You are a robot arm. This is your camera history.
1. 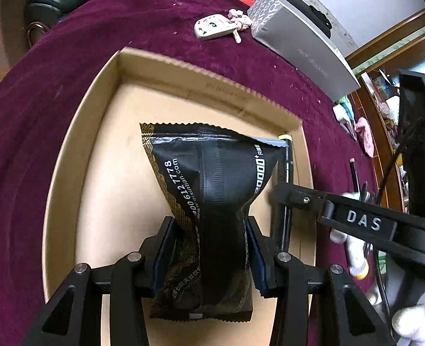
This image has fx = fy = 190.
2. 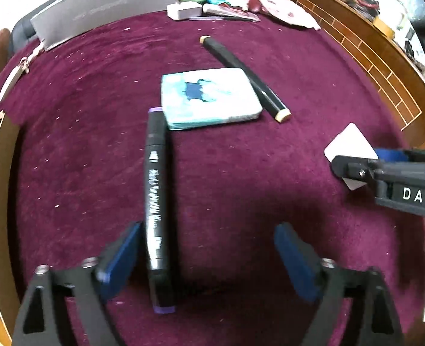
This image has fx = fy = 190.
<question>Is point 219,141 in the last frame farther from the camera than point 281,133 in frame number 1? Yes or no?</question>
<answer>no</answer>
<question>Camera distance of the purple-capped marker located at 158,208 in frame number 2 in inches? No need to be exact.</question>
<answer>4 inches</answer>
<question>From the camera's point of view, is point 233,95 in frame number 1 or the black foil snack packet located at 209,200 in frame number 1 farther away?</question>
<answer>point 233,95 in frame number 1</answer>
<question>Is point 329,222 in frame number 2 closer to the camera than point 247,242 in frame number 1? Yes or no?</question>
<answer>no</answer>
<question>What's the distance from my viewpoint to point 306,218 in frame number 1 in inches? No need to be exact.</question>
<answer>6 inches</answer>
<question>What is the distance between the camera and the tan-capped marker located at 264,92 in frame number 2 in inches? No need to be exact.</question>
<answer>6 inches</answer>
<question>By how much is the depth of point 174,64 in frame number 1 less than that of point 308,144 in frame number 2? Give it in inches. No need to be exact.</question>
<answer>1 inch</answer>
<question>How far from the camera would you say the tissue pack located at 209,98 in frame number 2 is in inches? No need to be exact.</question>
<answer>5 inches</answer>
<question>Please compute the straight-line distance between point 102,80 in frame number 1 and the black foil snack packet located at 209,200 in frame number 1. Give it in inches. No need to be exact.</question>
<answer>4 inches</answer>
